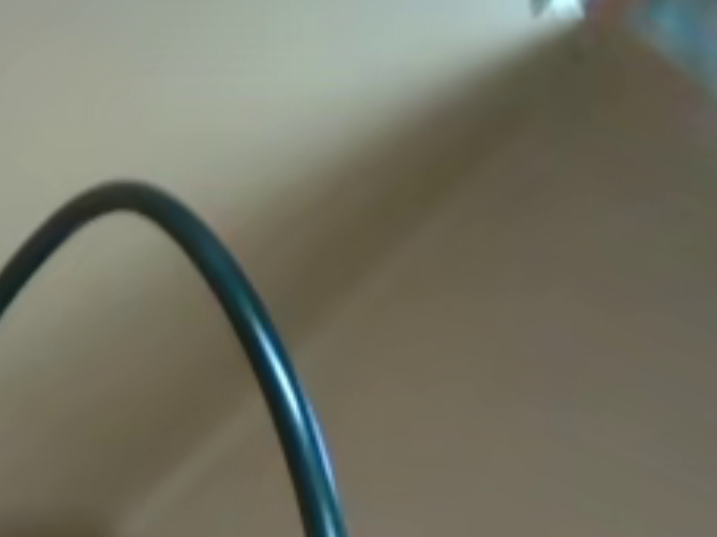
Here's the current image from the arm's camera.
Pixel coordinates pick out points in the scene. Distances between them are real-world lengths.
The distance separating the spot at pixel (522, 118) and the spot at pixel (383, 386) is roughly 30.3 centimetres.
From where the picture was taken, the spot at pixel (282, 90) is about 80.6 centimetres away.
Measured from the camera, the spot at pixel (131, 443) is 102.2 centimetres away.
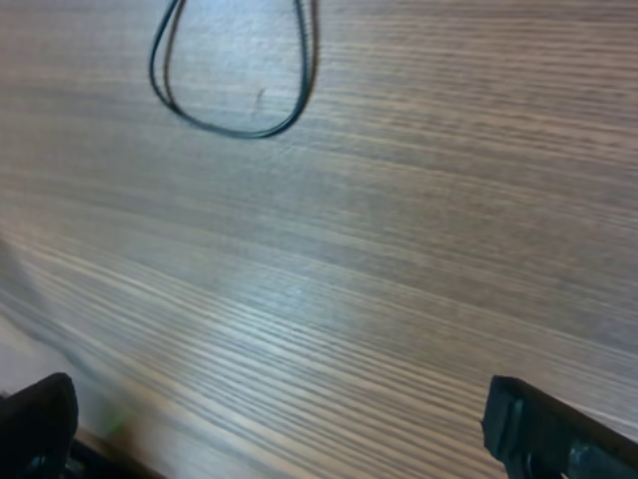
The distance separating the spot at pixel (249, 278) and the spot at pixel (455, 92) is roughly 16.3 centimetres.
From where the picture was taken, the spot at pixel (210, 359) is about 31.7 centimetres away.
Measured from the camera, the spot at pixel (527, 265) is 21.4 centimetres away.
